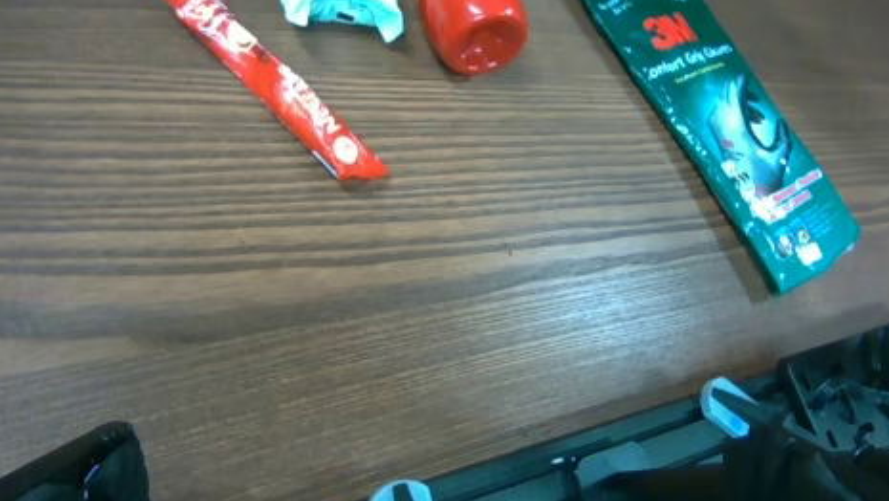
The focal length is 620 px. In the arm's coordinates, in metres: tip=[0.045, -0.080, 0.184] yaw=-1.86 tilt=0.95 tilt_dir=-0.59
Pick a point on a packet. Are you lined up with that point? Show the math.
Packet: at (773, 188)
Spot straight below the gripper: (261, 496)
Gap right in the picture: about 0.340 m
Gap up in the picture: about 0.217 m
Picture right, in the arm's axes = (cos(yaw), sin(yaw)) = (cos(-1.86), sin(-1.86)) = (-0.285, -0.958)
Picture up, in the arm's axes = (-sin(yaw), cos(yaw)) = (0.958, -0.285)
Move = gap right * picture right + gap up * picture up = 0.340 * (-0.285, -0.958) + 0.217 * (0.958, -0.285) = (0.111, -0.388) m
New position = tip + move = (0.045, -0.080) + (0.111, -0.388) = (0.156, -0.468) m
Distance to move = sqrt(0.111^2 + (-0.388)^2) = 0.404 m
Lined up (within 0.02 m)? 0.404 >= 0.02, so no
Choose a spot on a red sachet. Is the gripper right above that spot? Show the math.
Red sachet: at (276, 83)
Spot straight below the gripper: (261, 496)
Gap right in the picture: about -0.020 m (measured in the arm's xy plane; from this camera angle, the point appears right of the landing spot)
Gap up in the picture: about 0.203 m
Picture right, in the arm's axes = (cos(yaw), sin(yaw)) = (cos(-1.86), sin(-1.86)) = (-0.285, -0.958)
Picture up, in the arm's axes = (-sin(yaw), cos(yaw)) = (0.958, -0.285)
Move = gap right * picture right + gap up * picture up = -0.020 * (-0.285, -0.958) + 0.203 * (0.958, -0.285) = (0.200, -0.039) m
New position = tip + move = (0.045, -0.080) + (0.200, -0.039) = (0.245, -0.119) m
Distance to move = sqrt(0.200^2 + (-0.039)^2) = 0.204 m
Lined up (within 0.02 m)? 0.204 >= 0.02, so no
